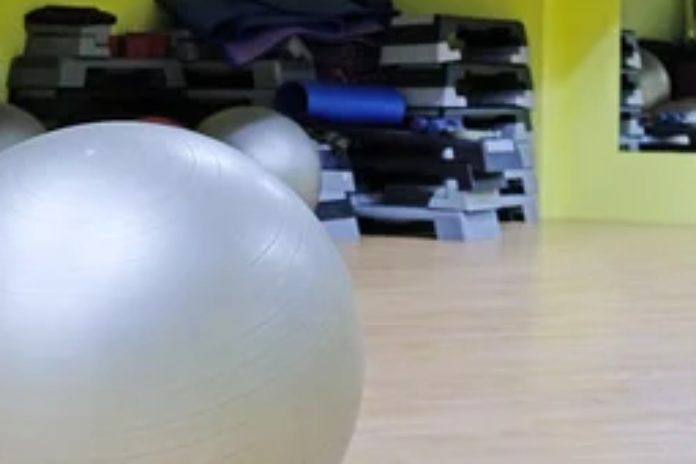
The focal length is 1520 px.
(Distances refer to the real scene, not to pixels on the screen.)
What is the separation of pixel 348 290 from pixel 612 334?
100 inches

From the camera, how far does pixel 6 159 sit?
222cm

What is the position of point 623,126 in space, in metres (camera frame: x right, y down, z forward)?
(1.60, -0.61, 8.75)

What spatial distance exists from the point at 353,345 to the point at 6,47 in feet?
19.0

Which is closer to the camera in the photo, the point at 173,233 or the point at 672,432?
the point at 173,233

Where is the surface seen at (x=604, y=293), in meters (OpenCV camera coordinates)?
(0.95, 0.23, 5.59)

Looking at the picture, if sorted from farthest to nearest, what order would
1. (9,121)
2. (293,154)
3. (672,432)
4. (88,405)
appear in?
(293,154) > (9,121) > (672,432) > (88,405)

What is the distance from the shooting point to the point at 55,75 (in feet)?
24.7

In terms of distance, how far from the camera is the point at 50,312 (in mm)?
2027

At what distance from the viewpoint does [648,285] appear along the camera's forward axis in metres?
5.83

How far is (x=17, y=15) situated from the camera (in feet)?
25.3

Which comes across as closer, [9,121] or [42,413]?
[42,413]

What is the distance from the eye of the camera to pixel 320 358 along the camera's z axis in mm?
2147

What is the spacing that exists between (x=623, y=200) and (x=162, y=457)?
6.95 m

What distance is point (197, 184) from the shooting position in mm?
2121

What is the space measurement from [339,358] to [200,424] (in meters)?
0.26

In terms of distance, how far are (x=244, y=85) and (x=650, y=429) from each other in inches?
189

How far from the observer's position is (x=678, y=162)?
8.56 meters

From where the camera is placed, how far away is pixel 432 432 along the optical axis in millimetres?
3347

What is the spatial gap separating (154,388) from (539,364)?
231 cm

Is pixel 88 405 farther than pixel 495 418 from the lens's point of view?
No

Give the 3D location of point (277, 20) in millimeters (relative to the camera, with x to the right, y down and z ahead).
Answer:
(-368, -1105, 7955)

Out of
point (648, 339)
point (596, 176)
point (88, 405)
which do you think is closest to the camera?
point (88, 405)
